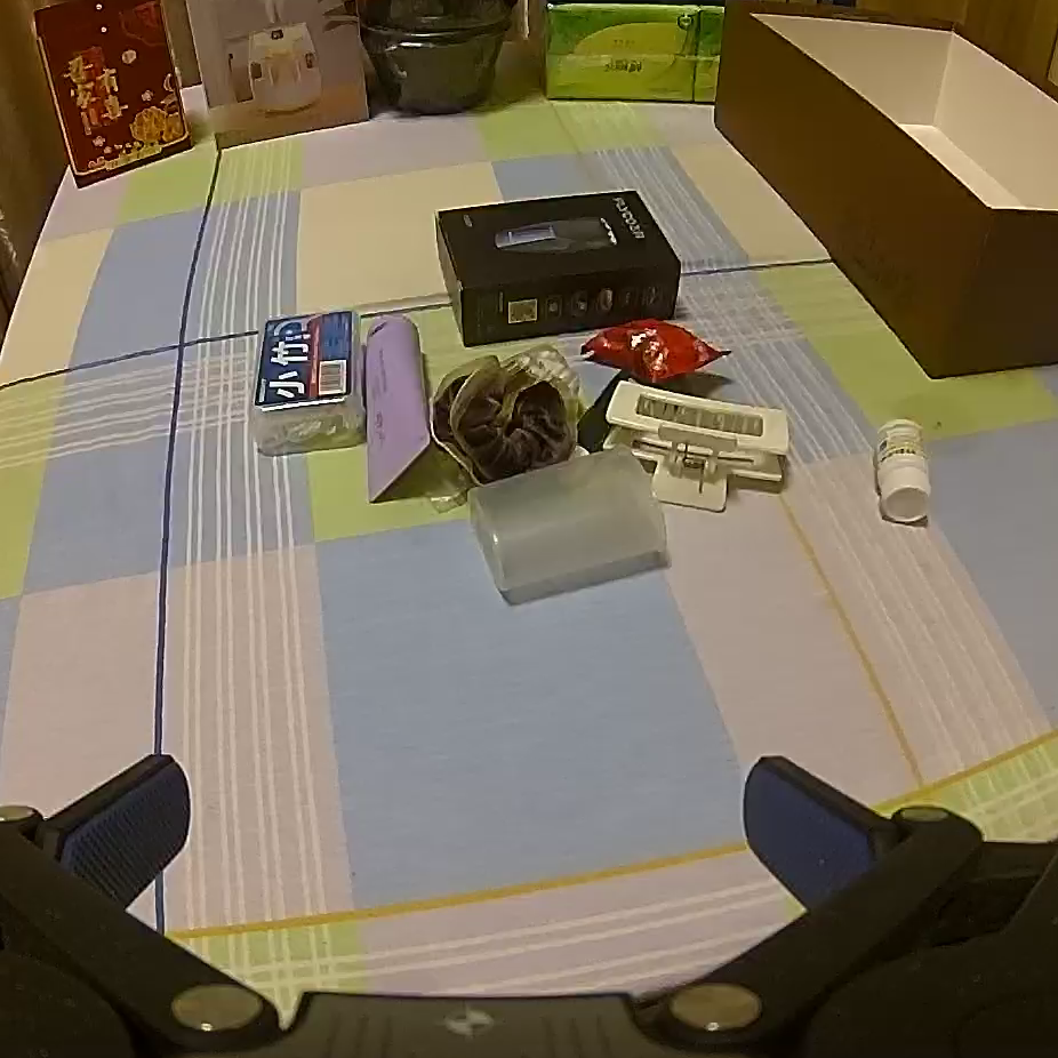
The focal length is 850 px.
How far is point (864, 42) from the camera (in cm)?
58.2
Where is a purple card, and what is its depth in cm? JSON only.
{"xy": [399, 435], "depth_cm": 39.3}
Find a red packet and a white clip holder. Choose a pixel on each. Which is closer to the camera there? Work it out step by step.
Red packet: at (106, 54), depth: about 54.4 cm
White clip holder: at (703, 446), depth: about 37.5 cm
Compare the depths: 37.5 < 54.4
Closer: white clip holder
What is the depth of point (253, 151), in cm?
64.1
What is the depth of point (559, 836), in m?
0.293
